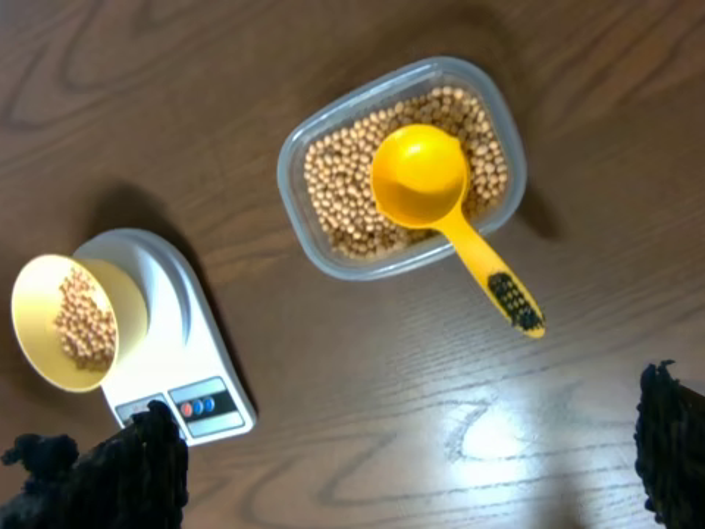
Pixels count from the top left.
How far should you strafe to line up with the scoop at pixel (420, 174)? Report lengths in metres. right by 0.017 metres
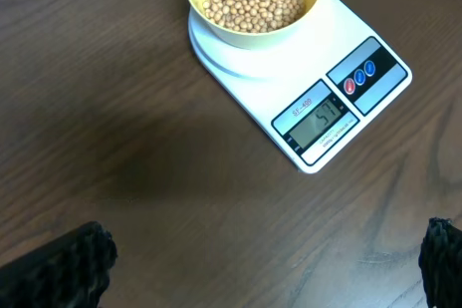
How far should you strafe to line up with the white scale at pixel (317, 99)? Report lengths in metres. right by 0.045 metres
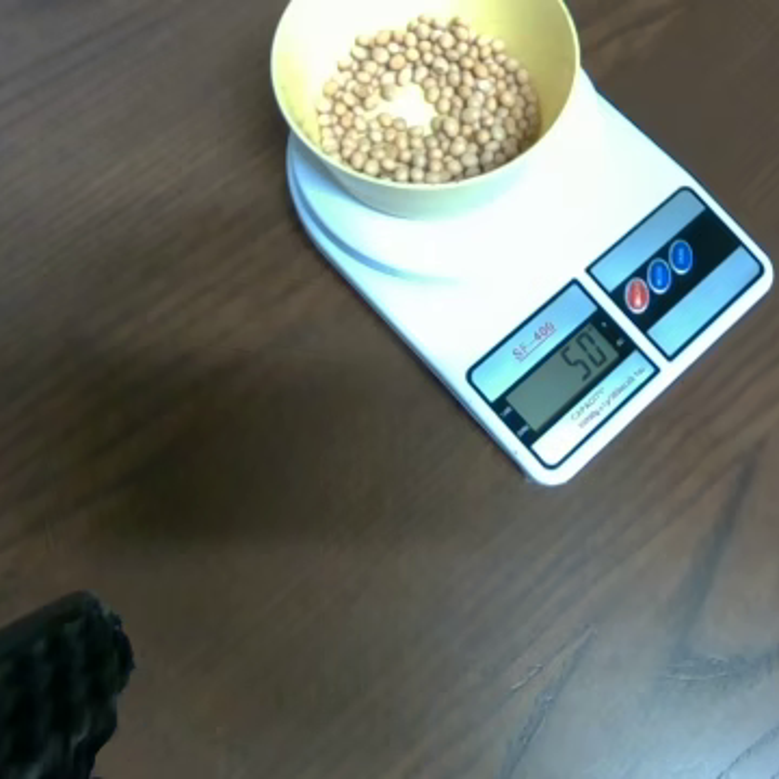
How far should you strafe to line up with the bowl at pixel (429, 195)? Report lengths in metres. left by 0.013 metres
